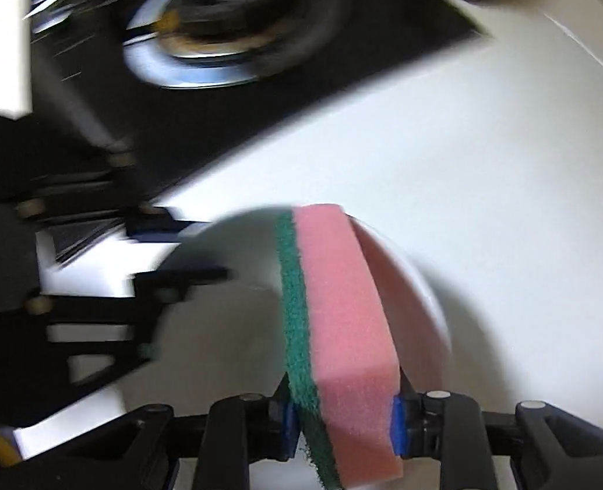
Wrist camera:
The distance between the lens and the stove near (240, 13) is 328 mm.
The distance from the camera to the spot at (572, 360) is 233 mm.
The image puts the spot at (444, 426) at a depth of 80 mm.
